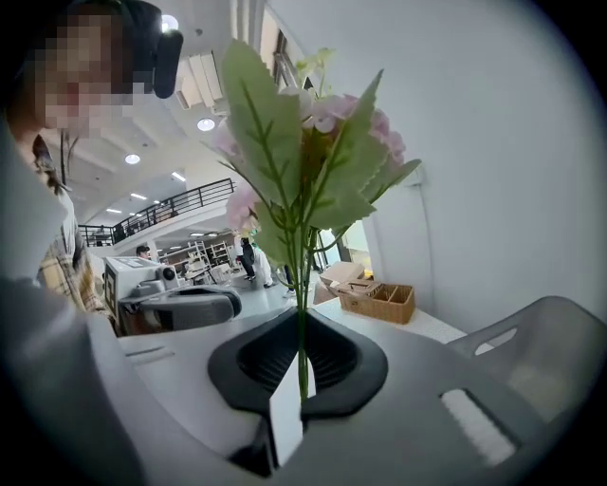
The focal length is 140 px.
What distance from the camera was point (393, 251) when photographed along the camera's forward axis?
25.14 inches

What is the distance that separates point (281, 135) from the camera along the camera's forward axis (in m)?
0.063

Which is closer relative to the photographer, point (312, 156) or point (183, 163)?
point (312, 156)

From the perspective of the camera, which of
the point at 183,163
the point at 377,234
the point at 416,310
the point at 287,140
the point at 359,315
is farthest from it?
the point at 183,163

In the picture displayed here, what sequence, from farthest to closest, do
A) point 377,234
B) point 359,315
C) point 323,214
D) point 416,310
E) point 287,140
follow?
point 377,234 → point 359,315 → point 416,310 → point 323,214 → point 287,140

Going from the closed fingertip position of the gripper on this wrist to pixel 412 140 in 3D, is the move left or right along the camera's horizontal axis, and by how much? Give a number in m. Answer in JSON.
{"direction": "right", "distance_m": 0.388}

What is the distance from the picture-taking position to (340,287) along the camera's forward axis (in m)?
0.603

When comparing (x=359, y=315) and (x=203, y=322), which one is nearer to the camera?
(x=203, y=322)

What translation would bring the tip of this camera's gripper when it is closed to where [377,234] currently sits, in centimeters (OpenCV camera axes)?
(39.1, -6.4, 60.3)

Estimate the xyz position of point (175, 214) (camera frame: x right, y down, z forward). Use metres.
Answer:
(-4.629, -0.830, 4.138)

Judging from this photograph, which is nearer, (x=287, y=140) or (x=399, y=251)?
(x=287, y=140)

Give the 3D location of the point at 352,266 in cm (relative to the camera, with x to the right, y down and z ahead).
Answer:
(30.7, 18.6, 87.7)

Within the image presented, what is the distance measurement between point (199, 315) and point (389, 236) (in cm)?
74.3

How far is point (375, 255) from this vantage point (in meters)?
0.749

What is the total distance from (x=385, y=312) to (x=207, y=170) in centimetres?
621.4

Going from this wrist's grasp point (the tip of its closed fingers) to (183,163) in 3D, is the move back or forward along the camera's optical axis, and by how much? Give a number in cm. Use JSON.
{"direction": "forward", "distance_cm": 408.6}

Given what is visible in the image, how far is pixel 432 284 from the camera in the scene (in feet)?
1.488

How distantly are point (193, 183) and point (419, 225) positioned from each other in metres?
6.337

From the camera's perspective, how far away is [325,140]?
0.238 feet

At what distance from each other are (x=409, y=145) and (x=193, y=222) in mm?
5771

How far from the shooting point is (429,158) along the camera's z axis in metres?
0.347

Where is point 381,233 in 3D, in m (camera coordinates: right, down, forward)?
(0.397, -0.021, 0.682)

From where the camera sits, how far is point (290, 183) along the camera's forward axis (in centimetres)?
7.6

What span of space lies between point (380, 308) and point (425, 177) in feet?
1.618

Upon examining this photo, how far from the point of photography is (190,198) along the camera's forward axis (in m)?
4.462

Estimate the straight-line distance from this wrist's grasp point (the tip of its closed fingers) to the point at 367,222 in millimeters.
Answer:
737

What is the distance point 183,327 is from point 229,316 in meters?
0.046
